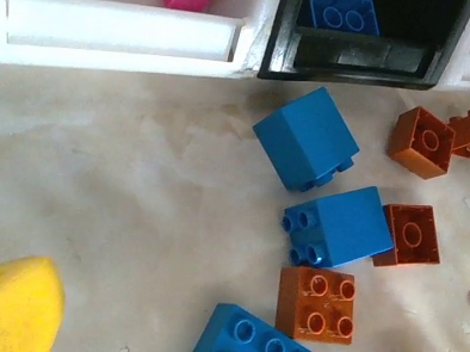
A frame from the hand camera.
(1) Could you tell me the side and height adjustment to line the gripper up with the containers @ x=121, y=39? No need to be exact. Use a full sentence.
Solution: To point right at the containers @ x=121, y=39, I need to shift 7 cm left and 1 cm up.
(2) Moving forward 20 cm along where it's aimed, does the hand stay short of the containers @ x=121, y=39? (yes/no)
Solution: No.
